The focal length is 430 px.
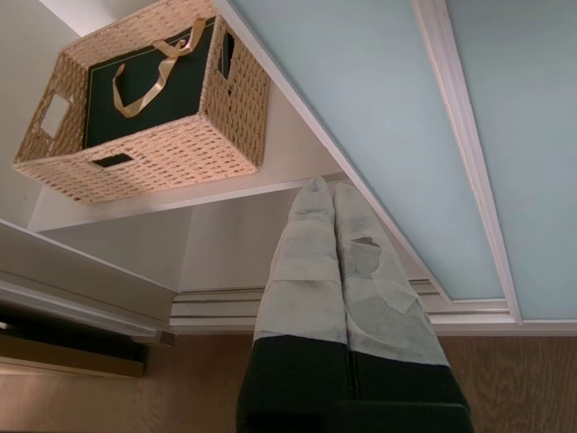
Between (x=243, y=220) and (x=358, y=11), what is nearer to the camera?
(x=358, y=11)

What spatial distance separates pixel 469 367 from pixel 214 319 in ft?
1.97

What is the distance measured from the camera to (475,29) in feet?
0.76

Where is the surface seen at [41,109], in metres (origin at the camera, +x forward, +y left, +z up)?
(0.735, 0.422, 0.183)

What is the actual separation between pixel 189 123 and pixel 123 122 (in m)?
0.28

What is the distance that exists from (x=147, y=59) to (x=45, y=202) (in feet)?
1.21

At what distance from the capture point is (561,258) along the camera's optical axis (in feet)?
1.62

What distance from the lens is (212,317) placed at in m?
1.10

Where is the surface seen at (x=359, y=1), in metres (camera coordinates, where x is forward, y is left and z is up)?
(0.246, -0.041, 0.123)

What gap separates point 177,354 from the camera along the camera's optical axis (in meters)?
1.20

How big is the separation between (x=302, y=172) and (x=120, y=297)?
695 millimetres

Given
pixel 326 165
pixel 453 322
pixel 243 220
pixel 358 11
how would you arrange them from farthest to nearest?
pixel 243 220 → pixel 453 322 → pixel 326 165 → pixel 358 11

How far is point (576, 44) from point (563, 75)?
24 millimetres

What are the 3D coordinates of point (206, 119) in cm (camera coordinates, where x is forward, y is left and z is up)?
(51.2, 9.7, 11.4)

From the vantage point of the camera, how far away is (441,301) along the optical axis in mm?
859

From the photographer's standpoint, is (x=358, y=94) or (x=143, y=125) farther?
(x=143, y=125)

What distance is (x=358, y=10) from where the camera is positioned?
0.827 feet

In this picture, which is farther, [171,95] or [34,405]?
[34,405]

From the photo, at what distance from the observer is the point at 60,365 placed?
101.8cm

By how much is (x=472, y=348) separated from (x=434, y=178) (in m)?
0.59

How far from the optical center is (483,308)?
823 millimetres

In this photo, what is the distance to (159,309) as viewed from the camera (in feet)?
3.79

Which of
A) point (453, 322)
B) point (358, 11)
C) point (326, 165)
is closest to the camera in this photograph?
point (358, 11)
